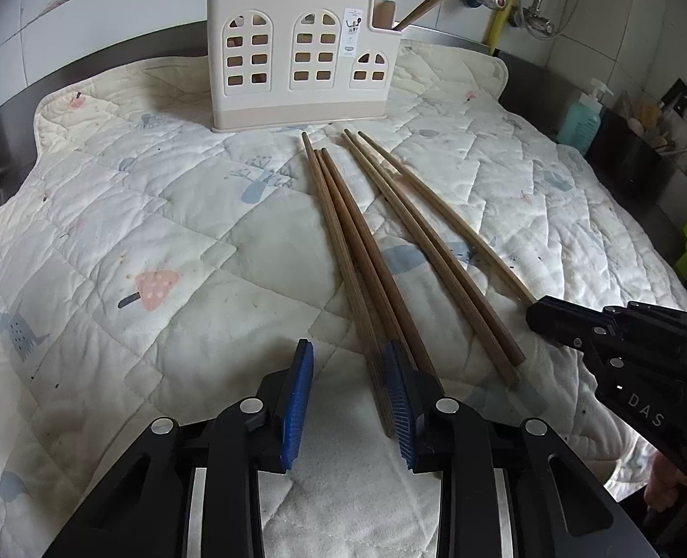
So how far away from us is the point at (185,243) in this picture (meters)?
Around 0.159 meters.

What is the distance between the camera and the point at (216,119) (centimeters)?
Around 24.4 centimeters.

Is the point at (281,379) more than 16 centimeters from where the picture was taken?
Nope.

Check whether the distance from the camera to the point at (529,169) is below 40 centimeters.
Yep.

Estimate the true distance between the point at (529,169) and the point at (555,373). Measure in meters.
Around 0.251 meters.

